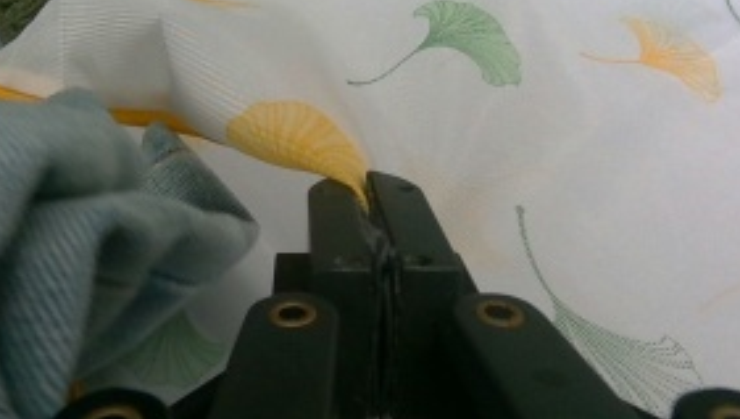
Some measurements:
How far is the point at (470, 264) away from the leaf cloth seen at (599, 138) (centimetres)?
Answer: 8.0 cm
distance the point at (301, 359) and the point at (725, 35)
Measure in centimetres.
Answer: 28.2 cm
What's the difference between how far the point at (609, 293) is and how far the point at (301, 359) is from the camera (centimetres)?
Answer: 14.4 cm
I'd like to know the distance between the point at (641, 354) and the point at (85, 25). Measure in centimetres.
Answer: 21.2 cm
